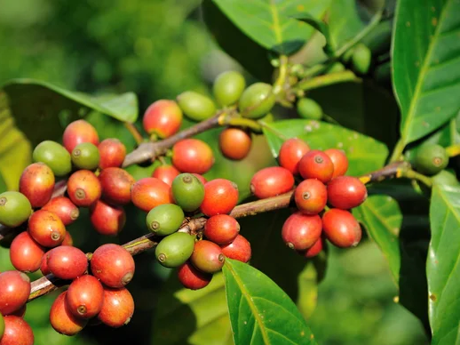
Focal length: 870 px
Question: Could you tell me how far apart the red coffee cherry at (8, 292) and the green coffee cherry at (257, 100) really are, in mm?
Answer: Close to 125 millimetres.

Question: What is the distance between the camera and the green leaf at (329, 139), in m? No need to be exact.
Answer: Maybe 0.33 metres.

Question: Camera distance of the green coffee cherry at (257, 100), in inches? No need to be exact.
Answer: That's 13 inches.

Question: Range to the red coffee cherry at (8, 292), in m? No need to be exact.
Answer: Around 0.25 metres.

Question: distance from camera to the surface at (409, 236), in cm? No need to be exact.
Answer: That's 32 centimetres.

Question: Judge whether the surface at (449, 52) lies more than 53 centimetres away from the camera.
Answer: no

